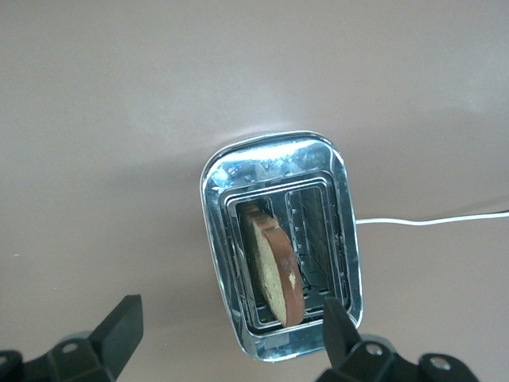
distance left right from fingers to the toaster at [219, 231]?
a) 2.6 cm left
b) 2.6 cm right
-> a
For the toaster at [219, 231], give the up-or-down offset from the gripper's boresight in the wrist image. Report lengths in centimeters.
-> 0.2 cm up
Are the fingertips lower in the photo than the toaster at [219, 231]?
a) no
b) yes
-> b
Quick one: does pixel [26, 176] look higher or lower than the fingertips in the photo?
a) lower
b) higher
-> b
